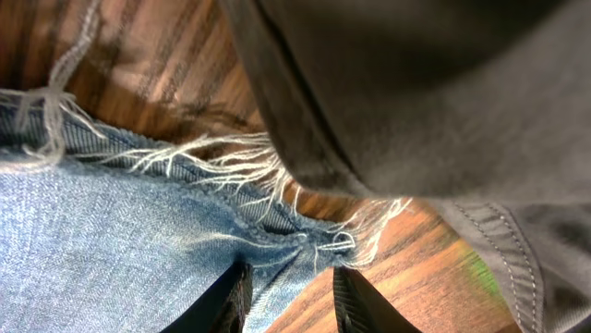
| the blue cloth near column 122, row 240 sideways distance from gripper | 45 millimeters to the left |
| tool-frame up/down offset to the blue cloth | 20 millimeters up |
